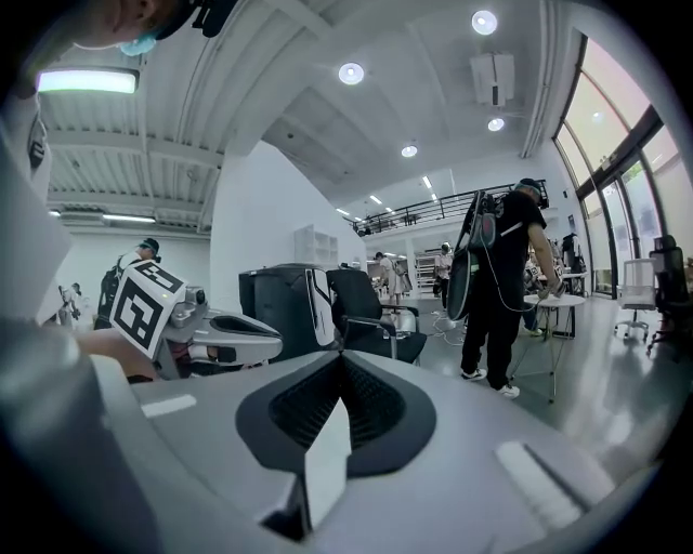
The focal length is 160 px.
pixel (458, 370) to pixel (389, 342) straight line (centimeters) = 83
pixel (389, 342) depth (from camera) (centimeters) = 108
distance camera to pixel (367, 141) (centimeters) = 480
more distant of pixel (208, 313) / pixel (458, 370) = pixel (458, 370)
